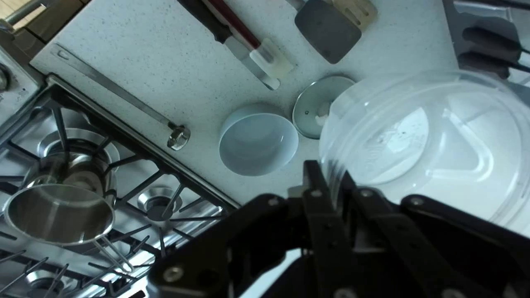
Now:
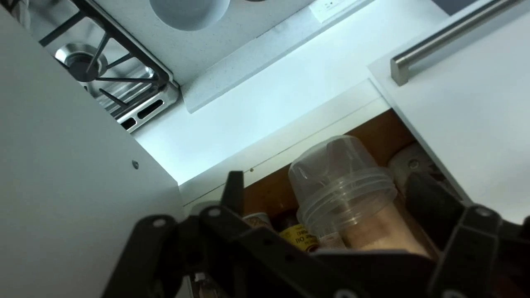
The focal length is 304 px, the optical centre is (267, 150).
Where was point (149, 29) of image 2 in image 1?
[220, 173]
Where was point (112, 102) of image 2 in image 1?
[180, 237]
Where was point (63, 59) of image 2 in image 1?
[143, 202]
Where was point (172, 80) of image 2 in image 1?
hidden
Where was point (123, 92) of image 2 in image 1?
[193, 226]
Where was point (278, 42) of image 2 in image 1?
hidden
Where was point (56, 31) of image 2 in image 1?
[139, 187]
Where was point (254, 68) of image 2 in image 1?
hidden
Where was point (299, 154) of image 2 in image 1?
out of view
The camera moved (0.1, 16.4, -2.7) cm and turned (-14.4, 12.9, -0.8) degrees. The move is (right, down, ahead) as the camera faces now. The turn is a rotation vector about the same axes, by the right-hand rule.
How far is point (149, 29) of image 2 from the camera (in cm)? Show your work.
In image 1: (220, 173)
Lens distortion: small
With the camera's turn undone = (220, 173) rotated by (14.4, -12.9, 0.8) degrees = (145, 93)
Shift in y = 93 − 29 = 64 px
Pixels from centre = 93 − 150 = -57 px
Depth = (focal length × move down − pixels from centre × move ahead) / shift = (304 × 16.4 − (-57) × (-2.7)) / 64 = (4985.6 − 153.9) / 64 = 4831.7 / 64 = 75.5 cm
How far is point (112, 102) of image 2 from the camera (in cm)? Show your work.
In image 1: (180, 237)
Lens distortion: small
With the camera's turn undone = (180, 237) rotated by (14.4, -12.9, 0.8) degrees = (104, 161)
Shift in y = 161 − 102 = 59 px
Pixels from centre = 161 − 150 = 11 px
Depth = (focal length × move down − pixels from centre × move ahead) / shift = (304 × 16.4 − 11 × (-2.7)) / 59 = (4985.6 − (-29.7)) / 59 = 5015.3 / 59 = 85.0 cm
